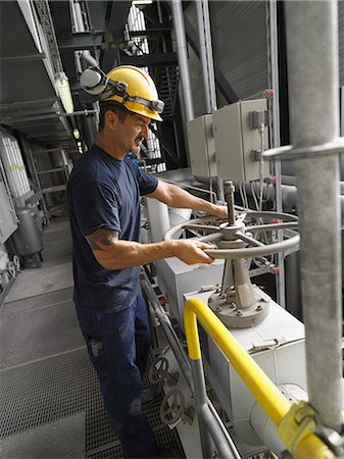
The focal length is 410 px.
Prompt: I'm wondering whether the gray control panel box located at (238, 141) is less wide than 0.6 m. True or false?
Response: true

Prompt: I'm wondering whether the yellow pipe located at (234, 357) is less wide than 0.02 m. True or false?
Response: false

Prompt: Before I go further, how long is the yellow hard hat located at (136, 92)?
Response: 0.29 m

Prompt: The gray control panel box located at (238, 141) — how long is it?
Response: 0.43 m

Prompt: I want the one farther from the camera, the yellow hard hat located at (136, 92) or the yellow pipe located at (234, 357).
Response: the yellow hard hat

